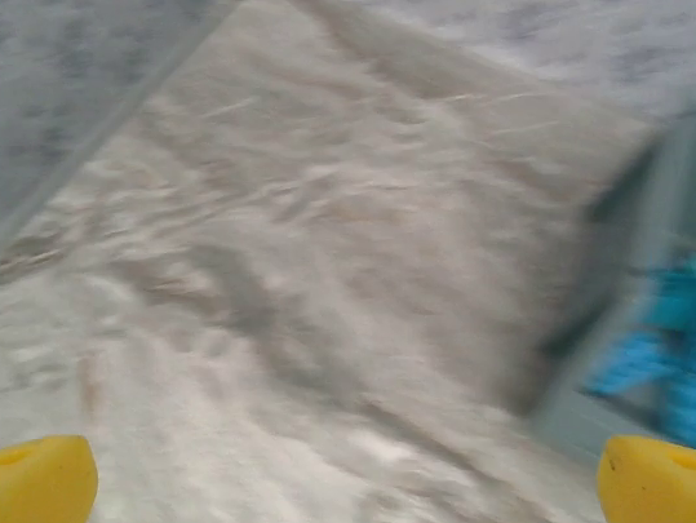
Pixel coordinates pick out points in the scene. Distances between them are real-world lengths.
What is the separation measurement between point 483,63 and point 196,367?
40.3cm

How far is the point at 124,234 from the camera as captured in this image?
14.57 inches

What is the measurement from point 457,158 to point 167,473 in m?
0.334

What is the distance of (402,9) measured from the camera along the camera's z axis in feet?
1.789

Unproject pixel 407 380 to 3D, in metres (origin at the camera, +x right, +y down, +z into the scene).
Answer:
(0.040, 0.080, 0.342)

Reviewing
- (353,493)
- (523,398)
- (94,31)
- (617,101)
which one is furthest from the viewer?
(617,101)

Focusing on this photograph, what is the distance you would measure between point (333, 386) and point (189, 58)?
33.4cm

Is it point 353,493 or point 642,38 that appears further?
point 642,38

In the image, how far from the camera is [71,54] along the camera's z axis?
16.35 inches

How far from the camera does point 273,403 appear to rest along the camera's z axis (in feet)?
1.058

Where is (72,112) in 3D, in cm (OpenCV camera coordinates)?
(-24.3, -13.1, 44.2)

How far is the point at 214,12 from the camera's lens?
528 mm

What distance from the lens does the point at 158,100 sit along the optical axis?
0.439m

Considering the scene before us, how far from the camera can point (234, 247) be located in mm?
376

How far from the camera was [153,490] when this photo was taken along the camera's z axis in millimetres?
289

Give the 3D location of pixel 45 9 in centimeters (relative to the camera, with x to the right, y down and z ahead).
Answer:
(-22.5, -18.8, 37.4)

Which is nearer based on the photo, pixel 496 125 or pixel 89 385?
pixel 89 385

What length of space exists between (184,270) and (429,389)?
0.627 feet

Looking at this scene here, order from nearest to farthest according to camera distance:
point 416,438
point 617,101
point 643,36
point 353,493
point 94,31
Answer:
point 353,493 < point 416,438 < point 94,31 < point 643,36 < point 617,101

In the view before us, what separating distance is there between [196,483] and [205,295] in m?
0.124

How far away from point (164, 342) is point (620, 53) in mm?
484

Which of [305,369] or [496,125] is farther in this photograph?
[496,125]

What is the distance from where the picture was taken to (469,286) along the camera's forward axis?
0.384 metres
